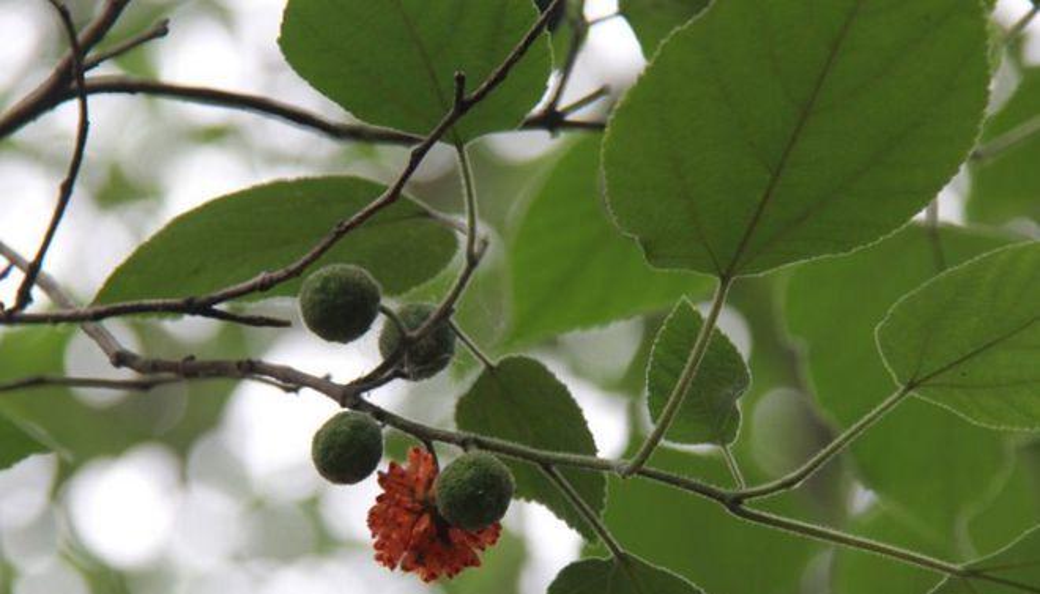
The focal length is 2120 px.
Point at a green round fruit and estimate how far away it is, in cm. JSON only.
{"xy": [339, 303], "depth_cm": 52.2}
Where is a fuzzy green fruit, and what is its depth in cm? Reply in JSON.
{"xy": [473, 490], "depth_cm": 50.8}
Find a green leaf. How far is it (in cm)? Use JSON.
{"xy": [281, 240], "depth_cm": 57.9}
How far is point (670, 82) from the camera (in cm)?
48.4
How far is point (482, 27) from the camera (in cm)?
52.6
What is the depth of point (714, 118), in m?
0.489
